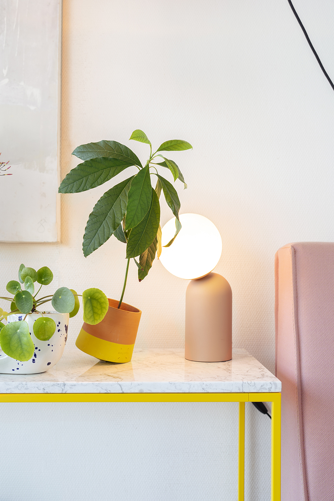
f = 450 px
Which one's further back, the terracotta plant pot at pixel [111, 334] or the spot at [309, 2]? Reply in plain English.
Looks like the spot at [309, 2].
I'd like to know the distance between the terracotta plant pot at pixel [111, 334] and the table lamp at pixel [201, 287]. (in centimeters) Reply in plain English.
Looks like 20.0 cm.
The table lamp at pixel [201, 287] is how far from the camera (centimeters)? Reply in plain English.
Depth: 91.1 cm.
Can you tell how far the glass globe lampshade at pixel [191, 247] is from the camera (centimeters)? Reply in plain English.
90.5 cm or so.
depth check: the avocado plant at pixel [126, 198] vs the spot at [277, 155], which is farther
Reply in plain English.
My answer is the spot at [277, 155].
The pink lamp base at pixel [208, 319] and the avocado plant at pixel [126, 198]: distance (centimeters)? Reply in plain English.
Best guess: 28.8 cm.
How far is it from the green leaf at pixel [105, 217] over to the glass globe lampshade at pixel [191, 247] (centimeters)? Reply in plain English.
Best guess: 19.7 cm.
